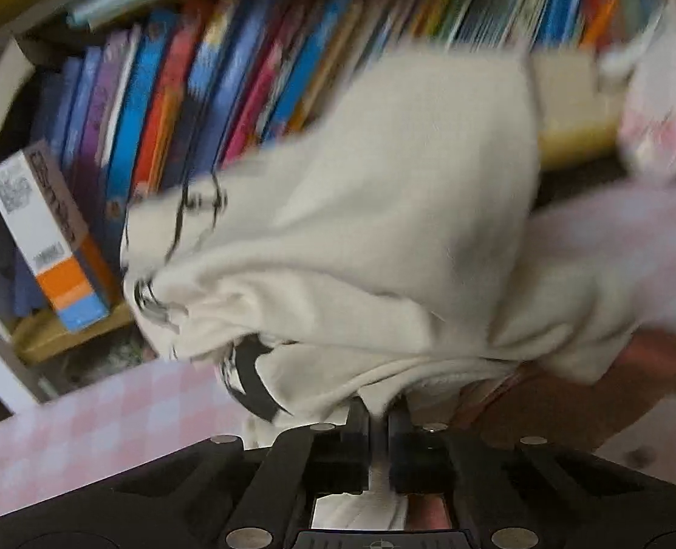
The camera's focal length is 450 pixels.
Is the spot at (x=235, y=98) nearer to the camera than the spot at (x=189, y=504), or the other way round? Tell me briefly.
The spot at (x=189, y=504) is closer to the camera.

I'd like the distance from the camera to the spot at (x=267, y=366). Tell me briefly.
I'd estimate 6.4 inches.

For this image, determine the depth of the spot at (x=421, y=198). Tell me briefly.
Its depth is about 4.6 inches.

